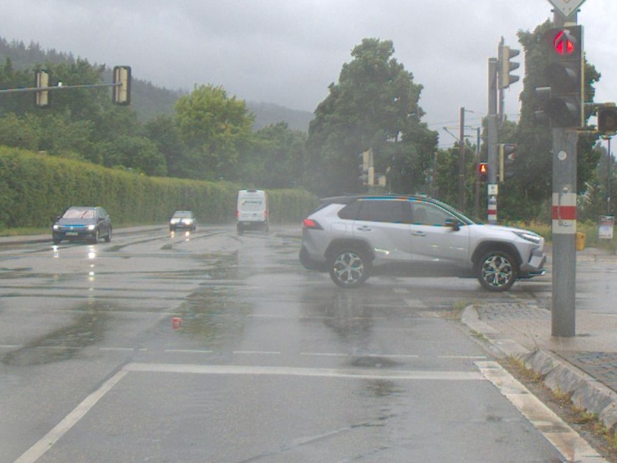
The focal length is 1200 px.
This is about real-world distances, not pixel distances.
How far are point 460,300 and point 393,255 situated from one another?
2.55m

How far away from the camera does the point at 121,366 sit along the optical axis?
37.0 feet

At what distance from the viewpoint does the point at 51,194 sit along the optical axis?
6658 centimetres

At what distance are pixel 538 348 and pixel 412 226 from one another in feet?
29.6

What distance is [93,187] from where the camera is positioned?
78712 millimetres

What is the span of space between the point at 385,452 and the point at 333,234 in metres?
14.6

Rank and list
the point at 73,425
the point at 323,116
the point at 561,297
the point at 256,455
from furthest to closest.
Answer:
1. the point at 323,116
2. the point at 73,425
3. the point at 256,455
4. the point at 561,297

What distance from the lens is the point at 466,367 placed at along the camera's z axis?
11416 mm

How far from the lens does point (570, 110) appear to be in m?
51.6

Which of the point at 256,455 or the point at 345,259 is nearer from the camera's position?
the point at 256,455

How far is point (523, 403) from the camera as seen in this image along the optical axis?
30.9 feet

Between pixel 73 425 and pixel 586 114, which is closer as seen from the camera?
pixel 73 425

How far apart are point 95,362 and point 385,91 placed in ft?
158

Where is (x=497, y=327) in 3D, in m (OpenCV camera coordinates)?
(2.37, 1.15, 15.07)

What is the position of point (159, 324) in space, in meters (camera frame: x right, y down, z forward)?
(-1.89, 1.13, 15.34)

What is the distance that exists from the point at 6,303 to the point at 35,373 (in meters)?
7.82

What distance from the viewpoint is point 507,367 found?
1142 centimetres

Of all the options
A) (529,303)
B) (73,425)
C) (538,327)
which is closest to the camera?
(73,425)

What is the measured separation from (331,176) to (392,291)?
48.2 m

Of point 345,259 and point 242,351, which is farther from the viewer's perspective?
point 345,259

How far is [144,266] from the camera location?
2988 centimetres

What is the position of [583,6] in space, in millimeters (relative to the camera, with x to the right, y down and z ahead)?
(3184, -2485, 13763)

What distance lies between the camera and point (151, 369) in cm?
1093
